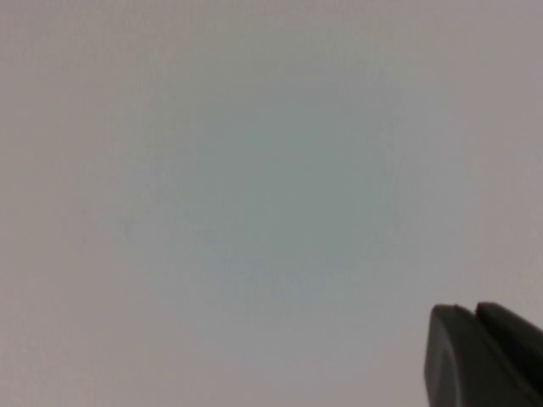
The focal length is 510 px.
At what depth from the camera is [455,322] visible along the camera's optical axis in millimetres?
99

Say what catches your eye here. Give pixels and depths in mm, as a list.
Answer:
- pale wall [254, 187]: 395 mm

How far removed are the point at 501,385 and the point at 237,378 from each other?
35.4 centimetres

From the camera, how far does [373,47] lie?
0.385 m

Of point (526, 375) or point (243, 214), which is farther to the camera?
point (243, 214)

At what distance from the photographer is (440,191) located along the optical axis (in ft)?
1.294

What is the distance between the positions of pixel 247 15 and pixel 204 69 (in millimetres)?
50

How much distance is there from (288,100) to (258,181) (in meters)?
0.065

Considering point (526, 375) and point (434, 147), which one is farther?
point (434, 147)

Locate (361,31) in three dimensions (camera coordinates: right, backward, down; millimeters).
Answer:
(70, -384, -133)

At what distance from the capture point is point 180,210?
39.9 centimetres

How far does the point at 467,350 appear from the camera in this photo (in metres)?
0.089

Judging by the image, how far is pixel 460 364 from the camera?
8.5cm

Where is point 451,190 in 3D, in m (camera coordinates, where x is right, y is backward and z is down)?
(0.141, -0.394, -0.015)

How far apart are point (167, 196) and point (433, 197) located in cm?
20.5

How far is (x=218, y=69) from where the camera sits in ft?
1.267

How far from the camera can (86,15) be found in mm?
384
